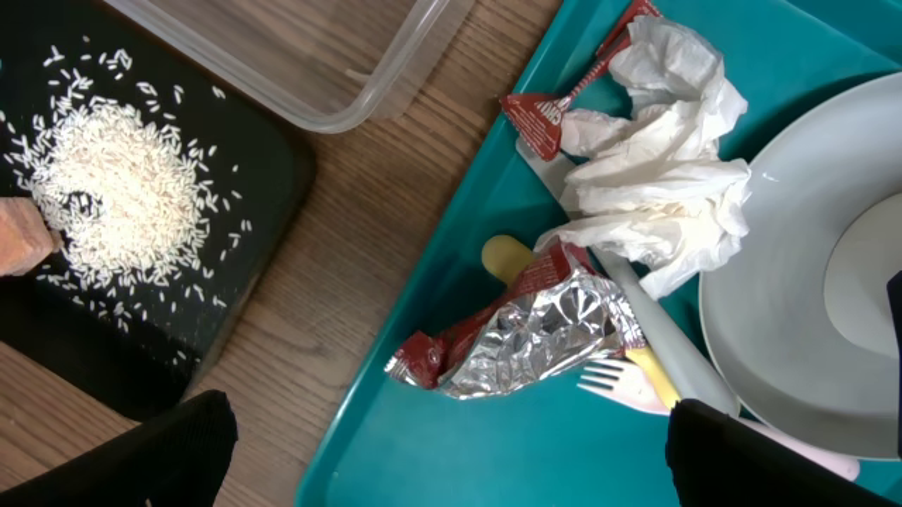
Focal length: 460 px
Prompt: What's the distance between the gripper's fingertips and the crumpled napkin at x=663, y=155? Reply in plain English.
Response: 0.147 m.

Prompt: The yellow spoon, left or right of the fingertips, and how much? Reply in plain English.
Response: That's 0.027 m to the right.

Prompt: distance camera the orange cube
Reply in plain English.
Response: About 0.256 m from the camera.

Prompt: After going 0.1 m forward, am I still short of the yellow spoon?
Response: yes

Prompt: left or right for the orange cube
Reply in plain English.
Response: It's left for the orange cube.

